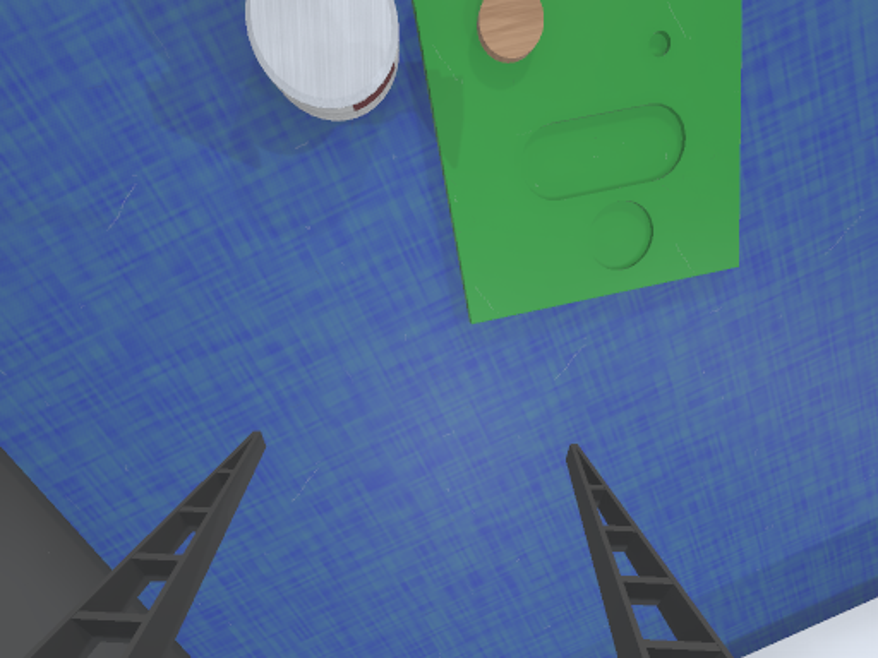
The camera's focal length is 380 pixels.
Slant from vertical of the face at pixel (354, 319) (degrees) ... 90
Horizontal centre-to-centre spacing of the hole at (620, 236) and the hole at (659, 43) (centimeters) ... 12.5
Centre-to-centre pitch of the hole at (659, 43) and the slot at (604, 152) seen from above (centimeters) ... 7.5
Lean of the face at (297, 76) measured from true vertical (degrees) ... 90
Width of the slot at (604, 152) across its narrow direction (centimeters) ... 5.1
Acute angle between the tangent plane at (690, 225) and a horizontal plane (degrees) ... 0
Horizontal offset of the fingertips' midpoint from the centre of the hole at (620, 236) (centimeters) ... 17.5
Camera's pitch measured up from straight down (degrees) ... 15
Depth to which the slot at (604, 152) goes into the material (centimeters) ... 0.4
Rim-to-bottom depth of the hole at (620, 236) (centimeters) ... 0.3
